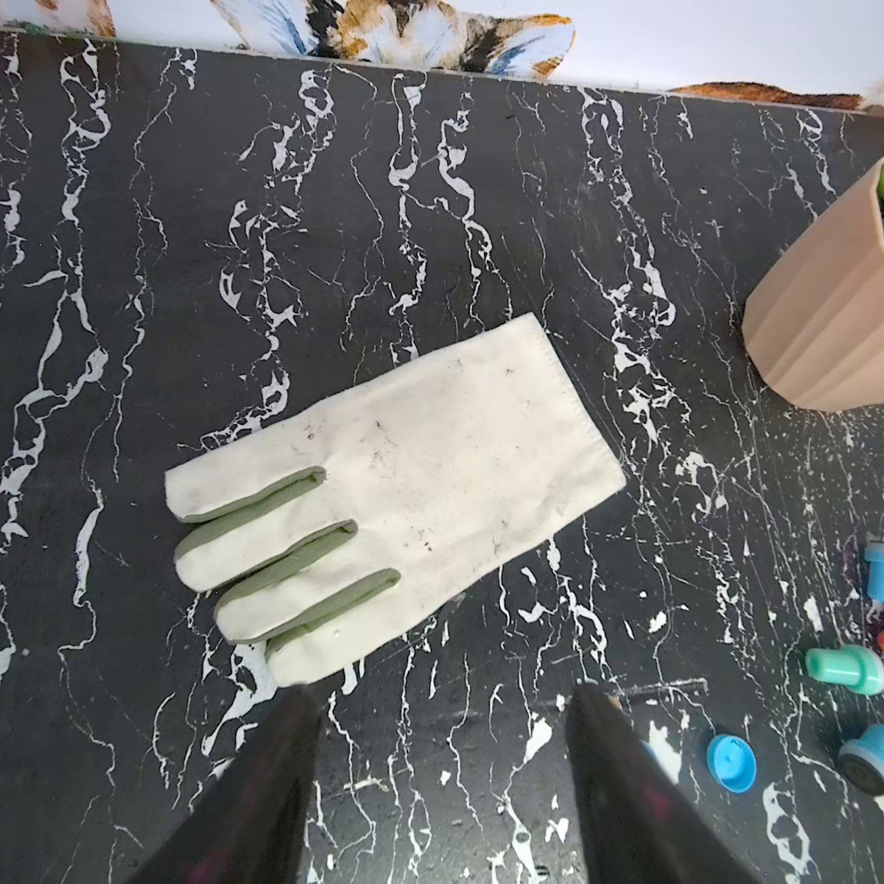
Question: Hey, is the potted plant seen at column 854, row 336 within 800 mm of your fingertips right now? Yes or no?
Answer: yes

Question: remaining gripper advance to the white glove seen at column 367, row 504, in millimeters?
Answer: 177

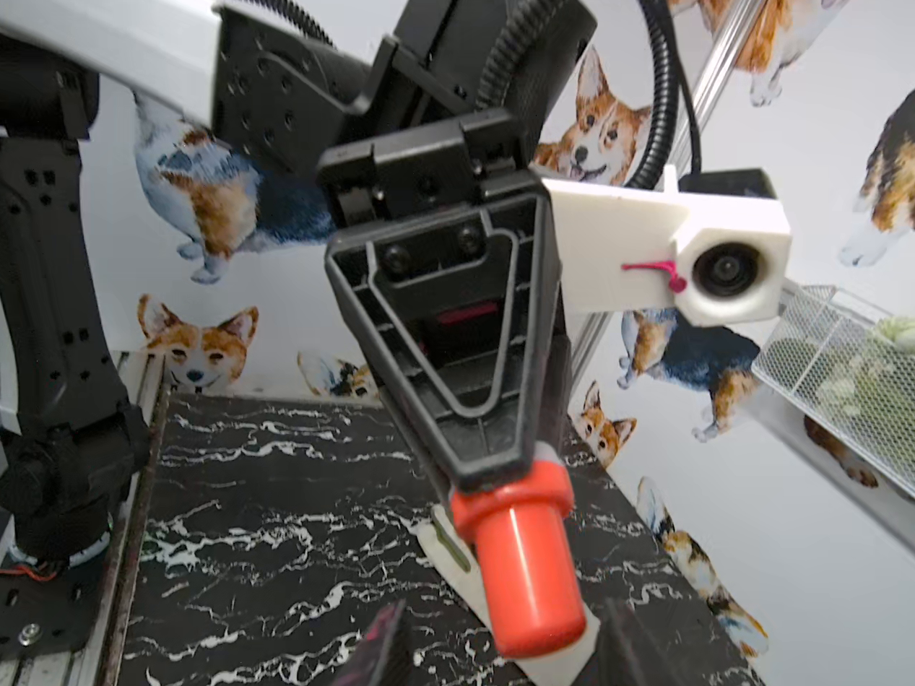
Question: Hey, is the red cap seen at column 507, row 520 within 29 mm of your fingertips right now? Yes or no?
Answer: yes

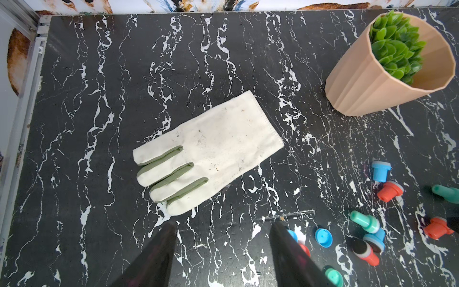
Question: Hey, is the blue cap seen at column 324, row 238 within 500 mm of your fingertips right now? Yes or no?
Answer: yes

